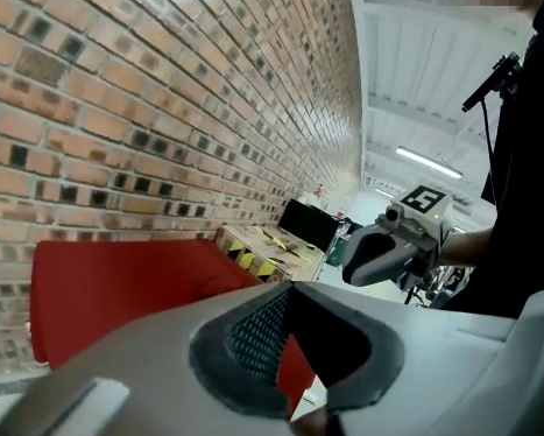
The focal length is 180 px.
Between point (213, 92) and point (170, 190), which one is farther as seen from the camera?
point (170, 190)

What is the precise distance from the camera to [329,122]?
1262 millimetres

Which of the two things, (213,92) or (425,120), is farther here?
(425,120)

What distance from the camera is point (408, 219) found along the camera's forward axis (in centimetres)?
21.2

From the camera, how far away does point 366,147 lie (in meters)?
3.710

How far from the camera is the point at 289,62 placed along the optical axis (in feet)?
2.004

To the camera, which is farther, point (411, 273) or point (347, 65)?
point (347, 65)

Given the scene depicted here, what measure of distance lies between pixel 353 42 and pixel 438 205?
1.583 m

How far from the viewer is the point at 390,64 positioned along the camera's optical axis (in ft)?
4.329

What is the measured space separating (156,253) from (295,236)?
950mm

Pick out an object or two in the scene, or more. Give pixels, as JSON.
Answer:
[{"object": "red table", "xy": [119, 281]}]

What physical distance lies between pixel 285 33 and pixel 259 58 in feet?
0.660

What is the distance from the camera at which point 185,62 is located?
349 millimetres

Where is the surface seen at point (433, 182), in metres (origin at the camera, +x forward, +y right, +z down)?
(3.458, 4.237, -0.832)

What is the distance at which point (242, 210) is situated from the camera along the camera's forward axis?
930 millimetres

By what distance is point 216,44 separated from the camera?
0.370 meters

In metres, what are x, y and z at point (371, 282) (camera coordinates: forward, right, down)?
(0.194, 0.120, 0.083)

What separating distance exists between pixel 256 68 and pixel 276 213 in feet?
3.053
